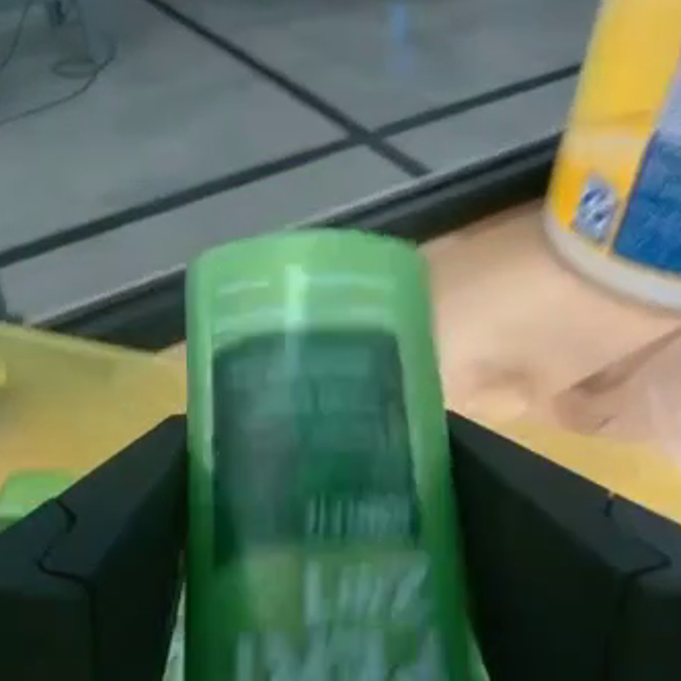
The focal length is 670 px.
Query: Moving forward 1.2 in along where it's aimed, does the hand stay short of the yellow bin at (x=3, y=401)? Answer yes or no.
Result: yes
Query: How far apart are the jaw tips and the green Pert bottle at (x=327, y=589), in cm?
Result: about 3.5 cm
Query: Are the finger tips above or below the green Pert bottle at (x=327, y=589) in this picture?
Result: above
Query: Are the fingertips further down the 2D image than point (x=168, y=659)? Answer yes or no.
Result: no
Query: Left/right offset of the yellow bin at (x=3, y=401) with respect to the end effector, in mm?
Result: left 81 mm
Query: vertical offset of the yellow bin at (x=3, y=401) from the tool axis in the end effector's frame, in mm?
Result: down 29 mm
